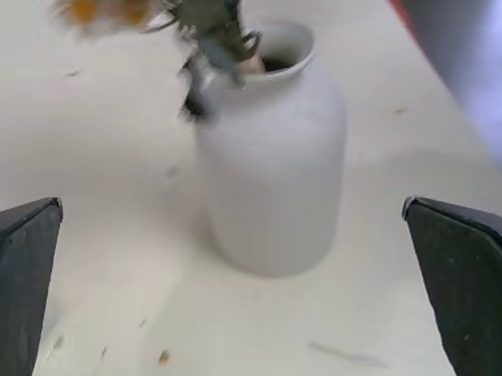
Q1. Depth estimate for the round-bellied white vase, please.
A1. 24 cm

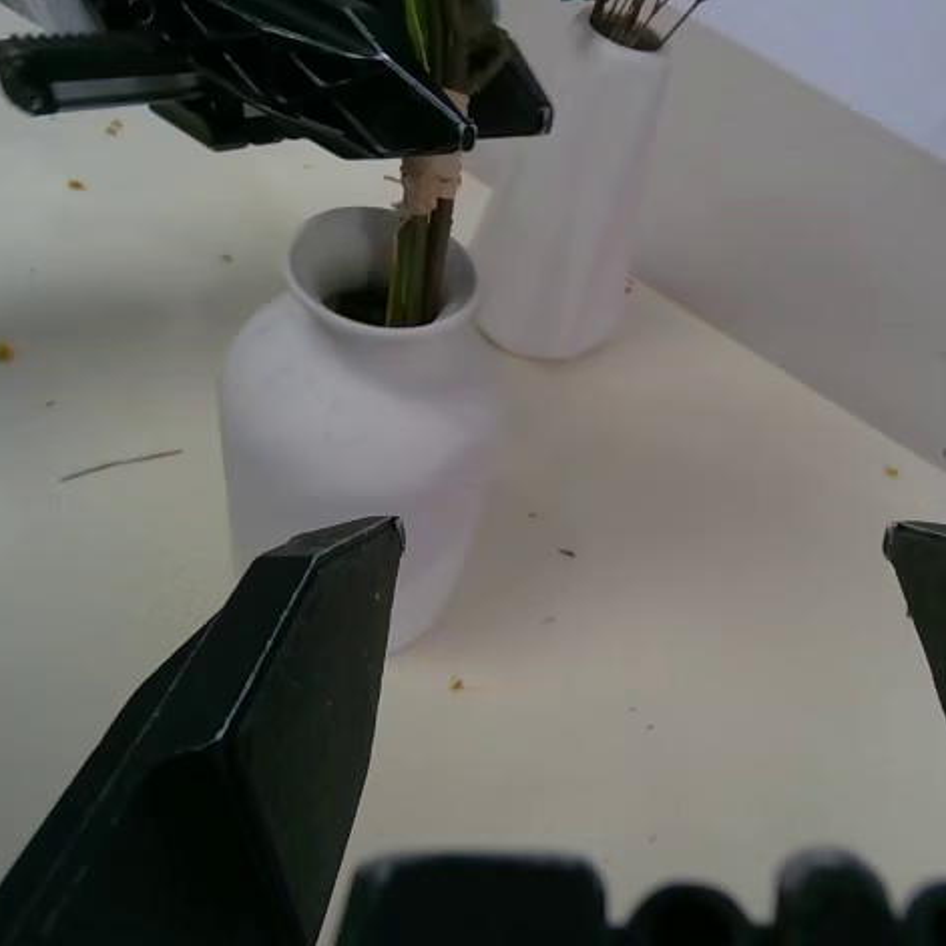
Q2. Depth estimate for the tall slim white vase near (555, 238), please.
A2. 36 cm

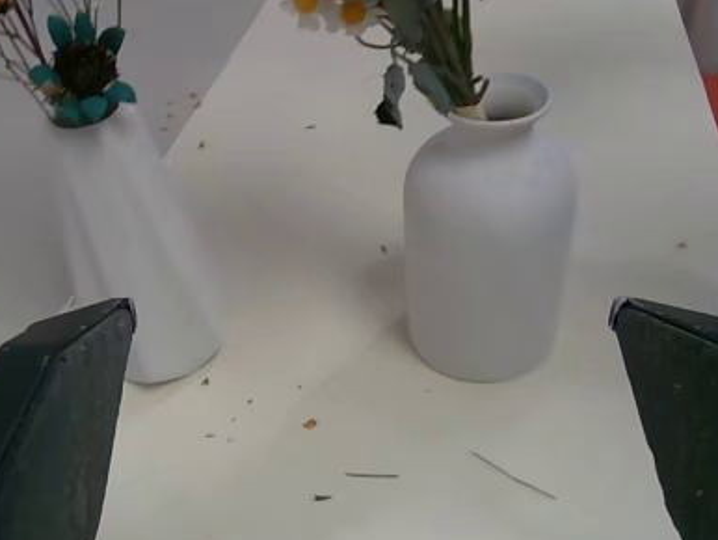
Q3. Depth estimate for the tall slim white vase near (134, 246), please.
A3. 35 cm

